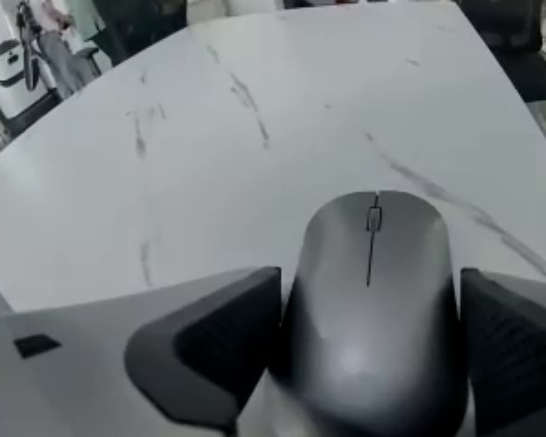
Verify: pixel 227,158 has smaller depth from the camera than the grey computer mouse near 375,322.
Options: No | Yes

No

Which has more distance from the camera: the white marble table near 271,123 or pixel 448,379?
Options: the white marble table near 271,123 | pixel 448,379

the white marble table near 271,123

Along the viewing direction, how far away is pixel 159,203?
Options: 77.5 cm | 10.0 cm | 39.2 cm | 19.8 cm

19.8 cm

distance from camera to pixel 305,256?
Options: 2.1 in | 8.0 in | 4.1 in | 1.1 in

4.1 in

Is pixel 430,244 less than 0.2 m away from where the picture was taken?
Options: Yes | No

Yes

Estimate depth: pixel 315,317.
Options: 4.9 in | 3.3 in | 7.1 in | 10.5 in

3.3 in

